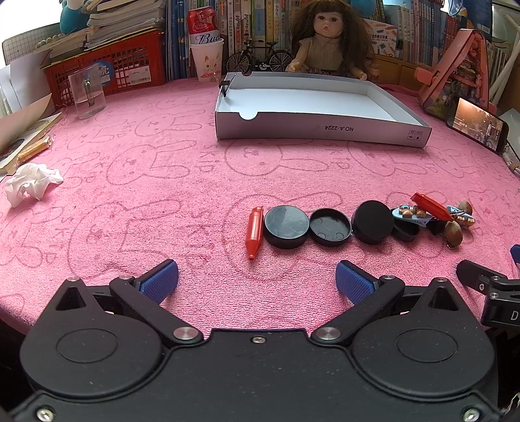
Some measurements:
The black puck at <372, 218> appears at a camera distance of 17.0cm.
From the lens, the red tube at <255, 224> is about 17.2cm away.
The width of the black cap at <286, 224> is 3.3cm.
